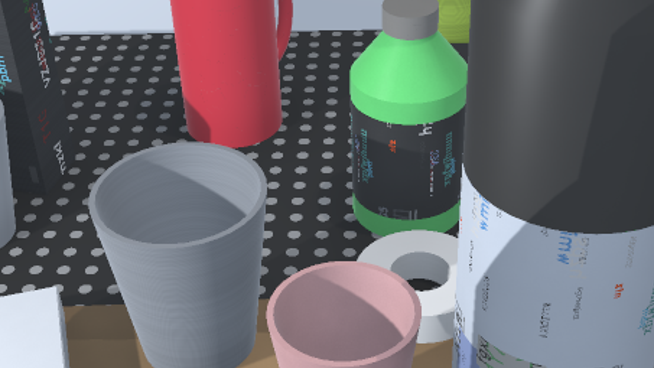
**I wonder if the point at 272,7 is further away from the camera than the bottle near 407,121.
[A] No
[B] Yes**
B

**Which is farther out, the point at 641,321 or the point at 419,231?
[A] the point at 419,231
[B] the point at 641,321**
A

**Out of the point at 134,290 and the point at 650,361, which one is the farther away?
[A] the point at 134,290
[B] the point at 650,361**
A

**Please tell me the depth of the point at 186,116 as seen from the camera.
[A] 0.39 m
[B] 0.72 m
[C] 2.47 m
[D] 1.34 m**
B

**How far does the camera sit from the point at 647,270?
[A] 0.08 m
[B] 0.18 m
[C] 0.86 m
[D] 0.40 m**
D

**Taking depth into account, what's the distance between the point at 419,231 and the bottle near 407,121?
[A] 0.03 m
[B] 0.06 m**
B

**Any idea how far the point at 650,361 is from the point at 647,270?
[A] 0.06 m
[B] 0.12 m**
A

